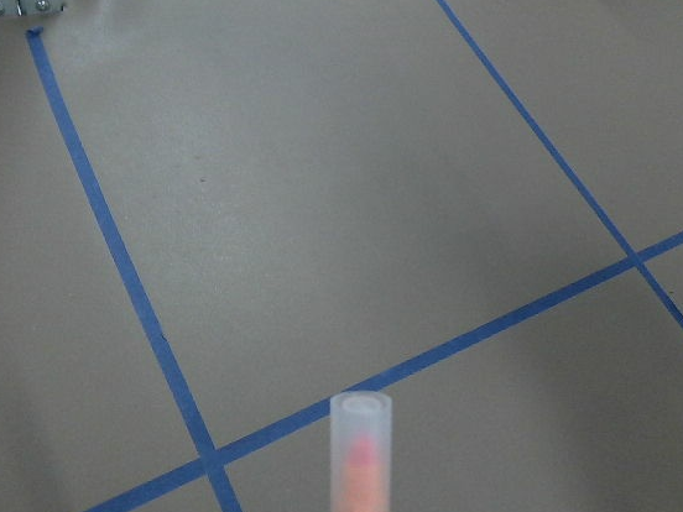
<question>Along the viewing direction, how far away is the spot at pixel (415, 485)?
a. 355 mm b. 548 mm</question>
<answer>a</answer>
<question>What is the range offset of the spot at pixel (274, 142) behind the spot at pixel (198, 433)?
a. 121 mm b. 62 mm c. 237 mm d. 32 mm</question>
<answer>a</answer>
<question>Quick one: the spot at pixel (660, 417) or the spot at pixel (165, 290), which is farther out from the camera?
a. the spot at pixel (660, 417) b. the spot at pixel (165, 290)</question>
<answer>a</answer>
